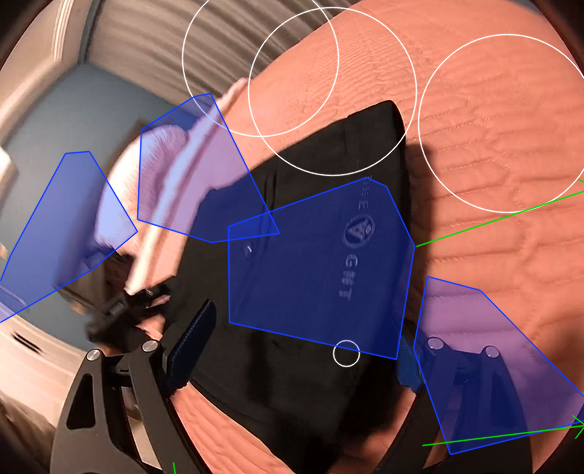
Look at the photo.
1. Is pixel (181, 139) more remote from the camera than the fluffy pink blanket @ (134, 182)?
yep
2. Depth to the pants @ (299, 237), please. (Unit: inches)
5.8 inches
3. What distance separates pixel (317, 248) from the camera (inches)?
5.2 inches
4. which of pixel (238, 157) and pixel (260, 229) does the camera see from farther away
pixel (238, 157)
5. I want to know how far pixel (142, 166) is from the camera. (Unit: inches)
35.5 inches
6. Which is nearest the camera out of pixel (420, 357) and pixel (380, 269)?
pixel (420, 357)
